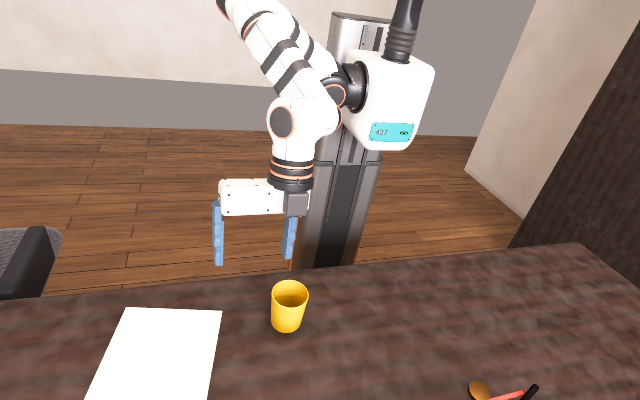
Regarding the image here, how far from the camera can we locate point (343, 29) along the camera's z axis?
0.88 metres

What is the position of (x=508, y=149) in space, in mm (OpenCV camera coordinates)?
(1478, -396, 2836)

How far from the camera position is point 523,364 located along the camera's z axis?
0.73 meters

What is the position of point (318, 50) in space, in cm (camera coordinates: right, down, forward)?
(-0.3, -29.9, 72.3)

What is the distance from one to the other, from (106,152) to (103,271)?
4.015ft

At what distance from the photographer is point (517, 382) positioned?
2.273ft

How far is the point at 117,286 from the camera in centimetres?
164.9

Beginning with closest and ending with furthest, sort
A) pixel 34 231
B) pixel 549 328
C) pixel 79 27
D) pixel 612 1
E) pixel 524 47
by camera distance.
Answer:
pixel 549 328 → pixel 34 231 → pixel 612 1 → pixel 524 47 → pixel 79 27

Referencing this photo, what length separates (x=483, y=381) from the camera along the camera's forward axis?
683 mm

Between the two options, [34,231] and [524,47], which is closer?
[34,231]

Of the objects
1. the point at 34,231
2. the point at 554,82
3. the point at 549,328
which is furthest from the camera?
the point at 554,82

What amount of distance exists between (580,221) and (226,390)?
1918 mm

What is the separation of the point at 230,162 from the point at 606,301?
7.782 feet

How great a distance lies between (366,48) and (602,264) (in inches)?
36.58

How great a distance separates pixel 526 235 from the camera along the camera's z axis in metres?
2.12

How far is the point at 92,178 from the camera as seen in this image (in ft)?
7.56

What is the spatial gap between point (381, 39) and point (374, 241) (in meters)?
1.47

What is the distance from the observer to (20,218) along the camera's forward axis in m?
1.91

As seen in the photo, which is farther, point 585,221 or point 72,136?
point 72,136

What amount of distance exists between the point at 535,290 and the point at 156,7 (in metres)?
4.13

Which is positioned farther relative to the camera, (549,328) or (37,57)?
(37,57)

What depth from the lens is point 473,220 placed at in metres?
2.61

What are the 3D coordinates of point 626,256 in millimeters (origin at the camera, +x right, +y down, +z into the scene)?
(1380, 254, 1628)
